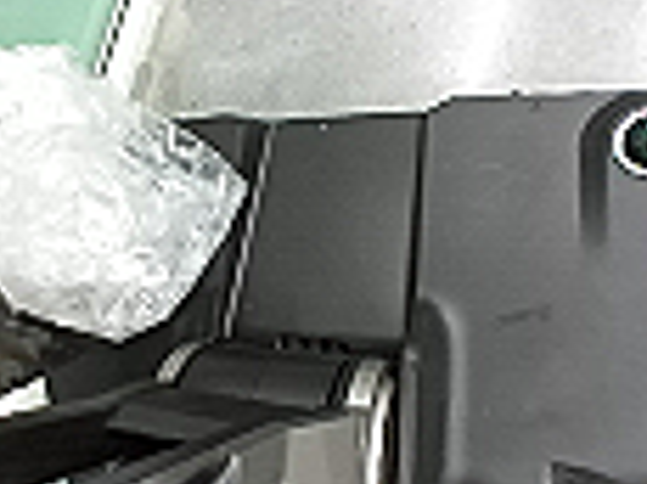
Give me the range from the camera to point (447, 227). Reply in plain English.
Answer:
I'd say 16.8 inches.
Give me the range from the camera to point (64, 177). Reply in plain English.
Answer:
I'd say 12.8 inches.
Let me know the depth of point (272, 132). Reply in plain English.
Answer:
Estimated at 22.2 inches.
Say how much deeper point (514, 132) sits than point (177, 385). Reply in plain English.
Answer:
That's about 2.5 inches.
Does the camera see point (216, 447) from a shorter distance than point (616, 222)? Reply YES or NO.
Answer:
YES.
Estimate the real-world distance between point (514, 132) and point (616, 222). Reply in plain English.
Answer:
Best guess: 4.3 inches.
